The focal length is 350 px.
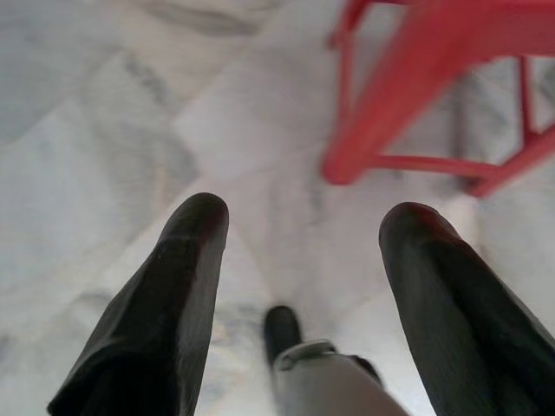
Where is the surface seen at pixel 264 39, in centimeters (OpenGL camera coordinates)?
(-3.0, 38.3, -80.2)

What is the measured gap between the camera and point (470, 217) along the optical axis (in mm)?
694

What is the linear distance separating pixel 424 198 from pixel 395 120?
31.6cm

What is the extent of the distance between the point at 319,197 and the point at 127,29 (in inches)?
23.55

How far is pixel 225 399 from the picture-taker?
623 mm

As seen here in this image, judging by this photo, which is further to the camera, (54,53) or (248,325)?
(54,53)

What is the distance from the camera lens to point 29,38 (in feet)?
2.733

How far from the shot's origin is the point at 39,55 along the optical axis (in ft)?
2.710

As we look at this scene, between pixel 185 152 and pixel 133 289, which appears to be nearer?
pixel 133 289

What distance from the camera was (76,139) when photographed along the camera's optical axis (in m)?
0.774

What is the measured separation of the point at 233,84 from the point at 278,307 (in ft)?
1.588

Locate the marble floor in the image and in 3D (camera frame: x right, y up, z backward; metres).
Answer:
(79,130), at (-0.441, 0.170, -0.779)

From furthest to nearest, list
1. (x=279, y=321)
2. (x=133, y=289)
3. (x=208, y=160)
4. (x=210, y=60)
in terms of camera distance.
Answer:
(x=210, y=60), (x=208, y=160), (x=279, y=321), (x=133, y=289)

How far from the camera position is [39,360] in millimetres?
645

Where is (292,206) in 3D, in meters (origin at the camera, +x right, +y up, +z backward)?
(0.028, 0.001, -0.687)

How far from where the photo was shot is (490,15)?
0.272m

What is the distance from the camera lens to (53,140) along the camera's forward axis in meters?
0.782

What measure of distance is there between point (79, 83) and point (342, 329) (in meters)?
0.783
